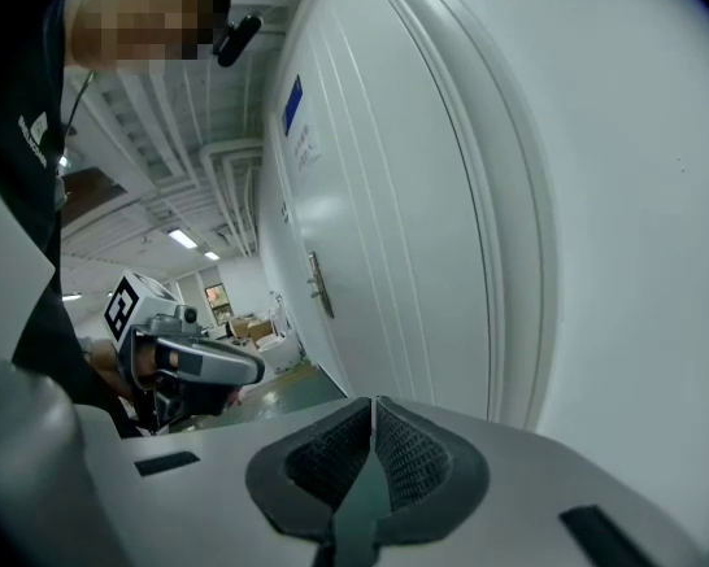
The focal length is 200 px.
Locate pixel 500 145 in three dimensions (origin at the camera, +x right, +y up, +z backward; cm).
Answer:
(17.7, 17.7, -18.2)

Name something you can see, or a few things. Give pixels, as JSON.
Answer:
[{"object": "small blue sign", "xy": [294, 103]}]

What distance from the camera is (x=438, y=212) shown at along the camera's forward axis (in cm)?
30.7

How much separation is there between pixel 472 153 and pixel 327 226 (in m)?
0.58

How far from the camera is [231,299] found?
648.8 cm

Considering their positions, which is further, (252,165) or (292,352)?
(292,352)

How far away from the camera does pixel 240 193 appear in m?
2.44

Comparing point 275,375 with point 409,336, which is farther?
point 275,375

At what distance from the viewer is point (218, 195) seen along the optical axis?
2.17 metres

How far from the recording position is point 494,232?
0.23 meters

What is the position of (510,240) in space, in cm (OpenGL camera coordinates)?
(20.1, 6.0, -21.0)

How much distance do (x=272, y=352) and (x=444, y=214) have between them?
11.050 feet

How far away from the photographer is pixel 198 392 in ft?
0.47

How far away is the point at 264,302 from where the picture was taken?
255.60 inches

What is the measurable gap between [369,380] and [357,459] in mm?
888

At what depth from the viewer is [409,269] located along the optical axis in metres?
0.41

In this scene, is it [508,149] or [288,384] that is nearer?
[508,149]

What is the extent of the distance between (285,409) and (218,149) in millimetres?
2489
